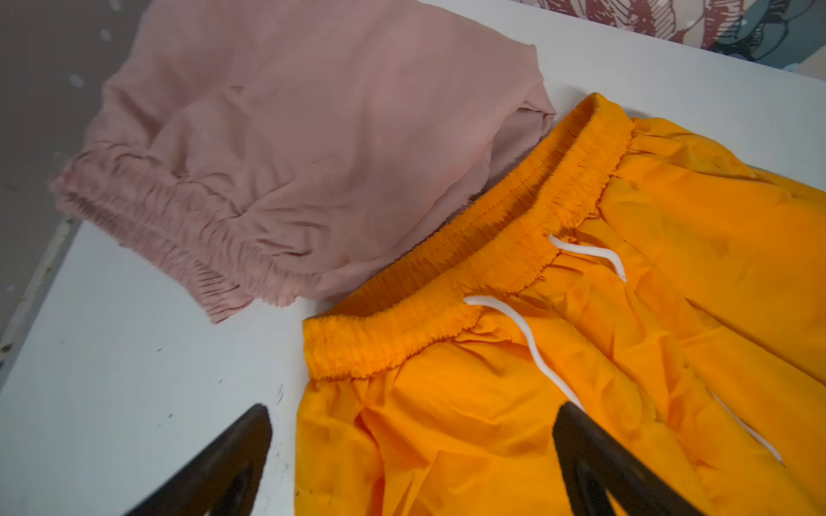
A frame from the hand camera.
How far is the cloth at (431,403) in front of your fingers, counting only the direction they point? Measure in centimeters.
roughly 6.2 centimetres
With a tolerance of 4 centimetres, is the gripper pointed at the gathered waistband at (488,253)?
no
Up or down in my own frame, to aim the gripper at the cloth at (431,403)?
down
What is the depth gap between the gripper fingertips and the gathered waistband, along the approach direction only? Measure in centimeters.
roughly 12.0 centimetres
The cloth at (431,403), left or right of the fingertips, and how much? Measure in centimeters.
right: 1.4 centimetres
